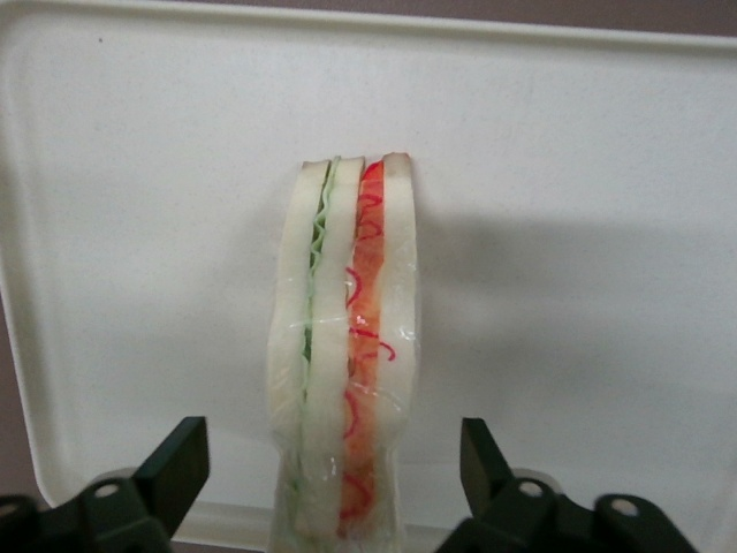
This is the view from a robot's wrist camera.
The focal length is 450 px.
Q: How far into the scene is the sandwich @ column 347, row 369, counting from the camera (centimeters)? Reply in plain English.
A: Seen from the camera, the sandwich @ column 347, row 369 lies at a depth of 13.0 centimeters.
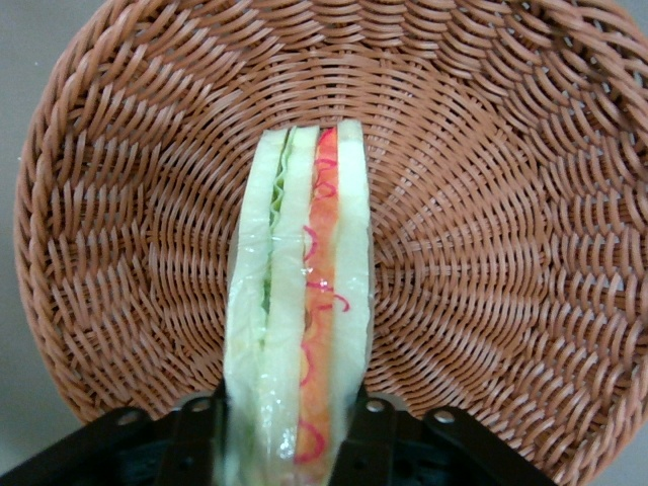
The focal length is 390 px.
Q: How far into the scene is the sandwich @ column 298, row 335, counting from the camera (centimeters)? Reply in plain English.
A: Seen from the camera, the sandwich @ column 298, row 335 lies at a depth of 12.3 centimeters.
